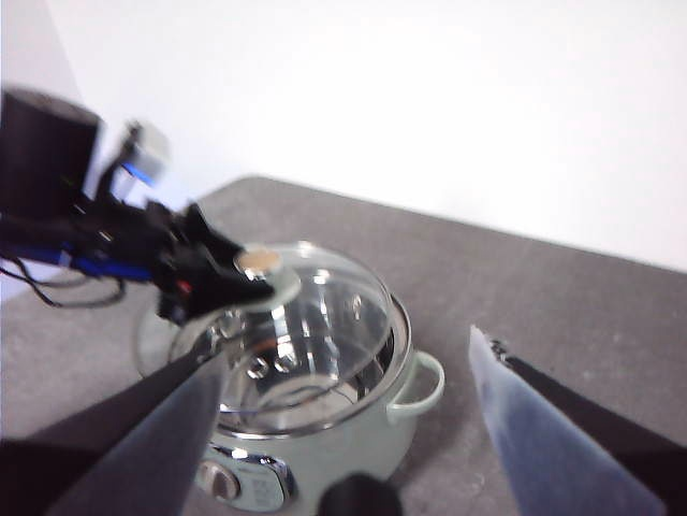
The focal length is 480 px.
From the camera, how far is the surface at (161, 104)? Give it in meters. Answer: About 1.195m from the camera.
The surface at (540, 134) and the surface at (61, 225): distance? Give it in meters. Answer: Straight line: 0.647m.
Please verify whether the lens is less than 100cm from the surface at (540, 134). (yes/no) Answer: Yes.
